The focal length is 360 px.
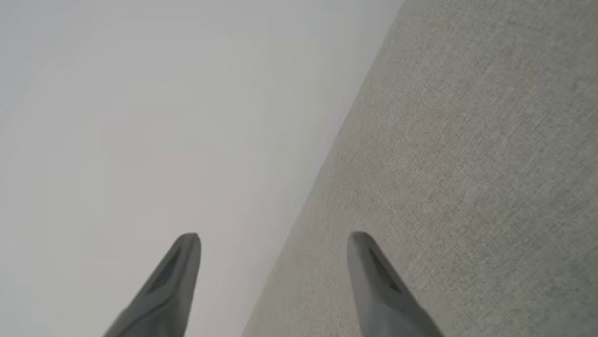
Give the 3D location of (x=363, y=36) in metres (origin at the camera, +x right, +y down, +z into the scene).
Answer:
(0.092, -0.192, 0.547)

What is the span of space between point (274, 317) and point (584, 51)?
0.41 m

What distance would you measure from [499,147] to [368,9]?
1.302ft

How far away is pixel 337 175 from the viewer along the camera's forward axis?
385 millimetres

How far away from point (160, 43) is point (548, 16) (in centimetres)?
48.2

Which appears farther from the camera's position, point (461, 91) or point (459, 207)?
point (461, 91)

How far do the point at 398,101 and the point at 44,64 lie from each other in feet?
1.73

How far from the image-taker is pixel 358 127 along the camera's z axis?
0.37 m

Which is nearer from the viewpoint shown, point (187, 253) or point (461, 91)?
point (187, 253)

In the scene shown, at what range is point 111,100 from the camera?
22.00 inches

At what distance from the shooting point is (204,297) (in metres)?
0.79

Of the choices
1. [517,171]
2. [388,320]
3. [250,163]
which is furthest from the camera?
[250,163]

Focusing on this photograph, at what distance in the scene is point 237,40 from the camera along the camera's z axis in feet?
1.75

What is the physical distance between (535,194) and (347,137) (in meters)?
0.24

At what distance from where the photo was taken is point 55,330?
825mm

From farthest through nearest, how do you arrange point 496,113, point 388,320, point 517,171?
1. point 496,113
2. point 517,171
3. point 388,320

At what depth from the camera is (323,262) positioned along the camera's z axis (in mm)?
350

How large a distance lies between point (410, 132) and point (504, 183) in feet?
0.31

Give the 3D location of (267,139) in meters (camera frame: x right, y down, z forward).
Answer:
(-0.054, -0.049, 0.614)

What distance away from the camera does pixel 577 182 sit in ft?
0.51

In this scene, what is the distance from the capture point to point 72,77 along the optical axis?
53.7 cm

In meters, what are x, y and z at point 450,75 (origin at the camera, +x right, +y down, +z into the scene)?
(0.098, -0.060, 0.247)
